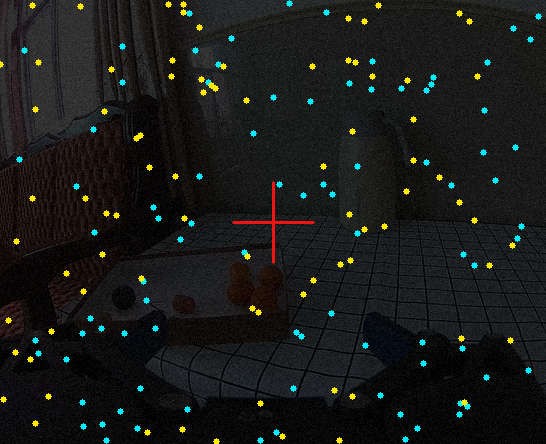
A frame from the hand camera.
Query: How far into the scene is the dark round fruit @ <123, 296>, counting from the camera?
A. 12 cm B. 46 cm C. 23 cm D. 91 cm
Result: B. 46 cm
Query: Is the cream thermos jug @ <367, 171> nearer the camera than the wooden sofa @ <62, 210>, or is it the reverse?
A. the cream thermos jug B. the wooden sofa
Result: A. the cream thermos jug
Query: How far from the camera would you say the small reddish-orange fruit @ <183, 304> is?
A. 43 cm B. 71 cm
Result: A. 43 cm
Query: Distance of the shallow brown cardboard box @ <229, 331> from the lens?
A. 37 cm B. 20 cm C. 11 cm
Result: A. 37 cm
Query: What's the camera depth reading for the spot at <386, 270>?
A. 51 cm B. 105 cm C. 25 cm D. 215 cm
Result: A. 51 cm
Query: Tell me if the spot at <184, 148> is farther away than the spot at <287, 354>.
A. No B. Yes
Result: B. Yes
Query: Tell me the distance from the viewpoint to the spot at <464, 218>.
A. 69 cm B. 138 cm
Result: A. 69 cm
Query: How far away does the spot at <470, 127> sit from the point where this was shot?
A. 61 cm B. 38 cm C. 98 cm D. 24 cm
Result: A. 61 cm
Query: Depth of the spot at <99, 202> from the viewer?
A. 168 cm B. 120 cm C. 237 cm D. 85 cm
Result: D. 85 cm
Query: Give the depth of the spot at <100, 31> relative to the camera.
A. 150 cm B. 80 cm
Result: B. 80 cm
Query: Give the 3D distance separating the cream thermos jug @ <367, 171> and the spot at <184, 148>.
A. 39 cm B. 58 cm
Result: B. 58 cm
